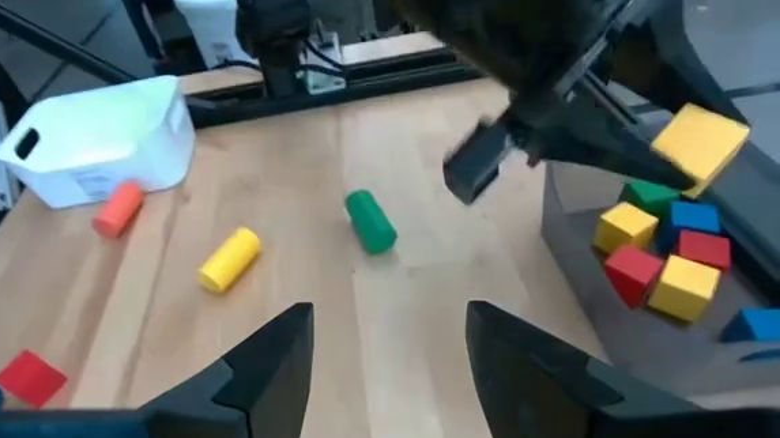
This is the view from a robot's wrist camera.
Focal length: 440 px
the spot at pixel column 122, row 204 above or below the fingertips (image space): Above
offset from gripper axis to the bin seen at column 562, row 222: Right: 15.6 cm / down: 4.6 cm
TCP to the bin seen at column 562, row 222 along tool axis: 22.8 cm
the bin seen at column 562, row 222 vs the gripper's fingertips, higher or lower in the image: Higher
